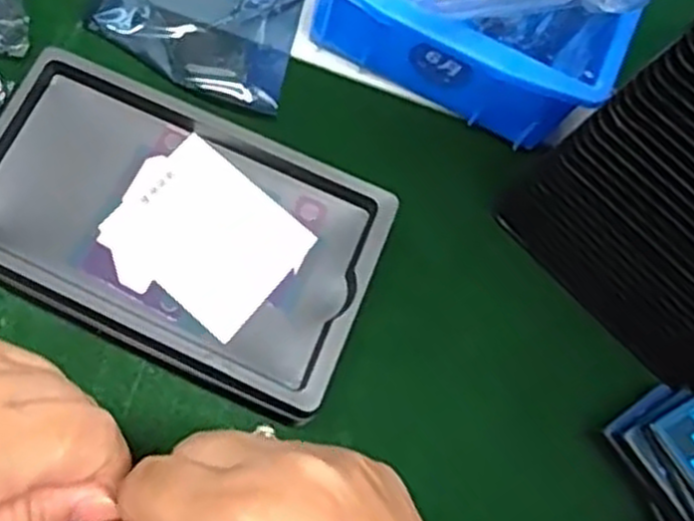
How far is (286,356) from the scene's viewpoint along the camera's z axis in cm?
30.8

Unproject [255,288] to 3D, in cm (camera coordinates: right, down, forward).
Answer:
(-3.6, 1.0, 31.2)

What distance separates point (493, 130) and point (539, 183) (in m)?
0.033

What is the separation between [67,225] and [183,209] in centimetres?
4.7

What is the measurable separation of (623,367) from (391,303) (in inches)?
3.75

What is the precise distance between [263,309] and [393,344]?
70 mm

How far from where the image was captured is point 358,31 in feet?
1.196

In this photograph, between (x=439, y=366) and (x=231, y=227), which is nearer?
(x=231, y=227)

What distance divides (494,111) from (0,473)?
0.258 meters

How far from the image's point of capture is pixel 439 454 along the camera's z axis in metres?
0.343

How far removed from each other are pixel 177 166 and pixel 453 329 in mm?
137

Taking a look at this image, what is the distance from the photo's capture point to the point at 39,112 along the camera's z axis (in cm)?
31.6

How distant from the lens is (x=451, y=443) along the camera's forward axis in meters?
0.344

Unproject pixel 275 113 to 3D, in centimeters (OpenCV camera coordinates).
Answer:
(-3.4, -7.0, 37.1)

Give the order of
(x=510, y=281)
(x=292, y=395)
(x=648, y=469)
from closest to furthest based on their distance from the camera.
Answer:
(x=292, y=395) < (x=648, y=469) < (x=510, y=281)

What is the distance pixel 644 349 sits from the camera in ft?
1.191

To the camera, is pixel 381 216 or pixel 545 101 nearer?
pixel 381 216

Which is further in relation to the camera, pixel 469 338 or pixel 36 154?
pixel 469 338

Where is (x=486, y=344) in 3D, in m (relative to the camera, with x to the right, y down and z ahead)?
(0.057, 0.034, 0.359)

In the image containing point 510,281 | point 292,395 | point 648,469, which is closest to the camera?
point 292,395

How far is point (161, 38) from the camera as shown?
0.368 meters

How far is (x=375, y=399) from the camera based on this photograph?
34.8 cm

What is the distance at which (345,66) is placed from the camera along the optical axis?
388 mm
